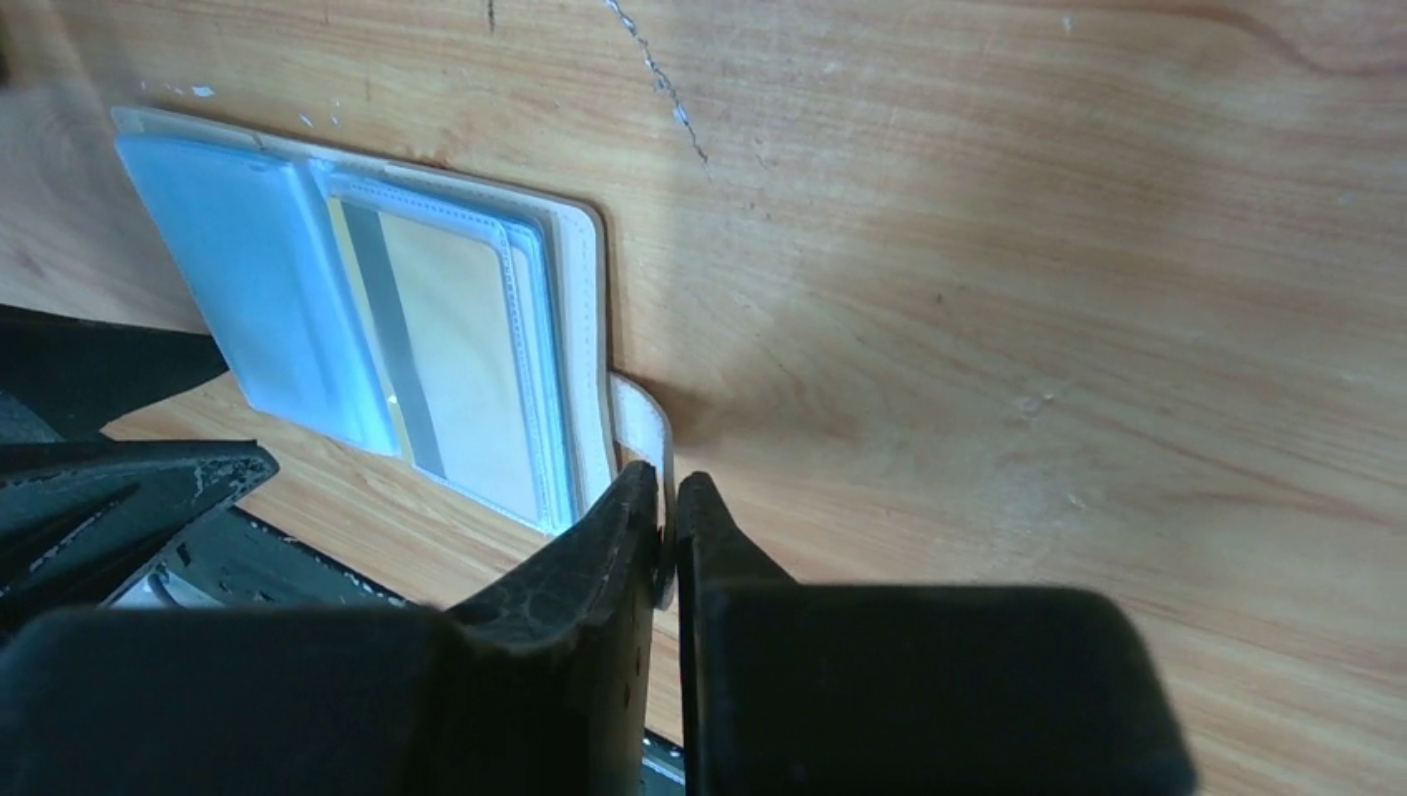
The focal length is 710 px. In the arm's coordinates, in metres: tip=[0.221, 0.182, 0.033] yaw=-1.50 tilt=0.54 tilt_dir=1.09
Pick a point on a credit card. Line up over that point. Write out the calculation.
Credit card: at (457, 357)
Where the gripper would land: (711, 427)
Gap right in the image ≈ -0.065 m
Gap up in the image ≈ 0.008 m
Image right, in the arm's axes = (cos(yaw), sin(yaw)) = (cos(-1.50), sin(-1.50)) = (0.071, -0.997)
Image up, in the arm's axes = (-sin(yaw), cos(yaw)) = (0.997, 0.071)
Move = gap right × image right + gap up × image up = -0.065 × (0.071, -0.997) + 0.008 × (0.997, 0.071) = (0.003, 0.065) m
Target = tip + move = (0.221, 0.182) + (0.003, 0.065) = (0.224, 0.247) m
Length of the move = √(0.003² + 0.065²) = 0.065 m
Lined up before the move (within 0.02 m)? 0.065 ≥ 0.02, so no
